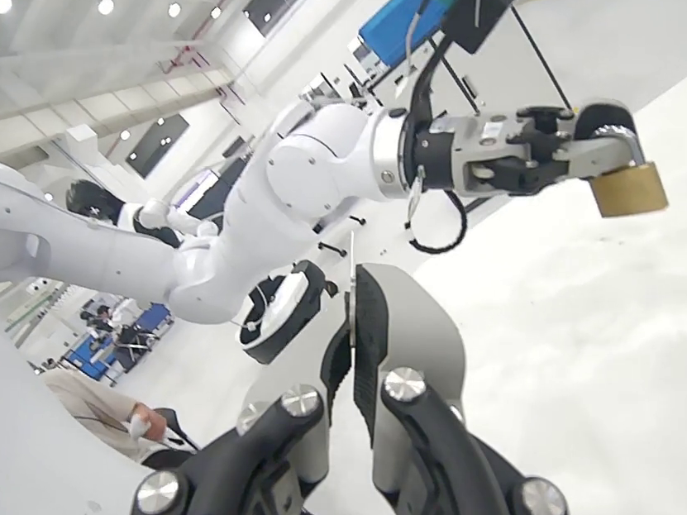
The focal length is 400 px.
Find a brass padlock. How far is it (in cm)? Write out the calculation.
Location: (631, 191)
Opposite edges: (621, 170), (636, 215)
Apparent span = √((636 - 621)² + (215 - 170)²) = 47 px
Real span ≈ 3.2 cm
Depth = focal length · real span / apparent span = 400 · 3.2 / 47 = 27.2 cm
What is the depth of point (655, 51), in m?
2.047
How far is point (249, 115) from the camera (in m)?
5.630
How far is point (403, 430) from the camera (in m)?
0.081
